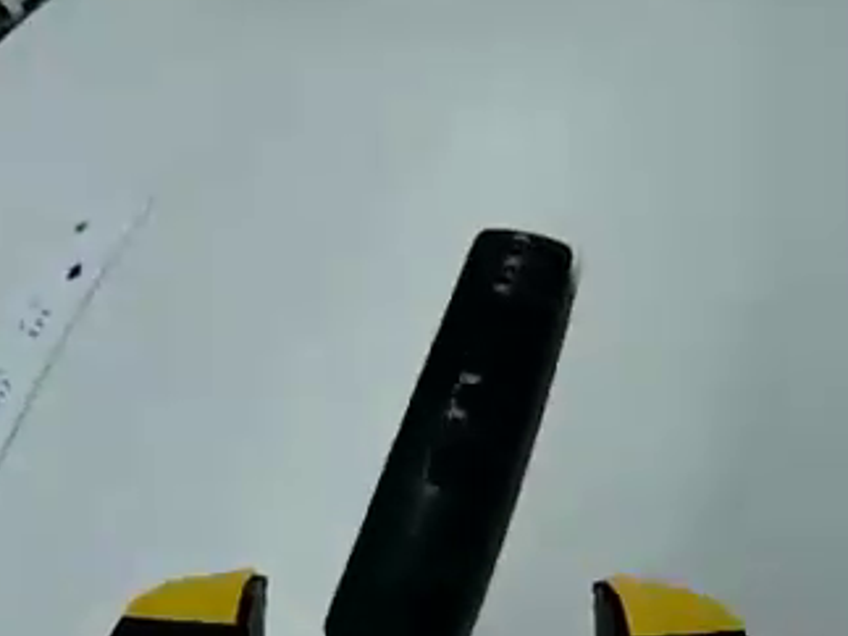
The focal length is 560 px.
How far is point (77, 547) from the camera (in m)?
0.175
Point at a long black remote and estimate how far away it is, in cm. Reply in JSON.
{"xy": [429, 540], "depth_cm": 15.4}
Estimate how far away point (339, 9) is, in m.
0.339
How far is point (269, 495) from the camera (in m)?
0.179
